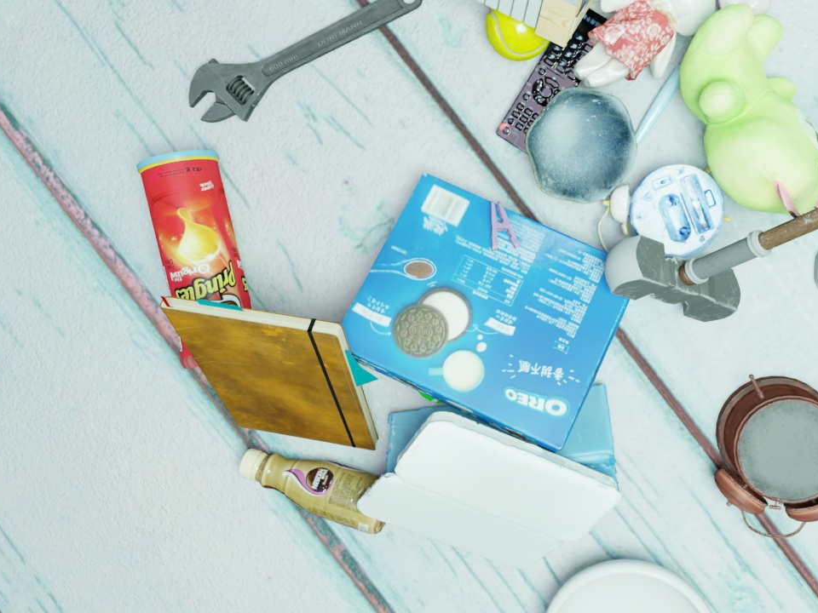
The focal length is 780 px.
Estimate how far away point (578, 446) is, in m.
0.771
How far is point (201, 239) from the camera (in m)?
0.772
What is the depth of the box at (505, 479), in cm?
75.4
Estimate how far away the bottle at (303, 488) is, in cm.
83.7
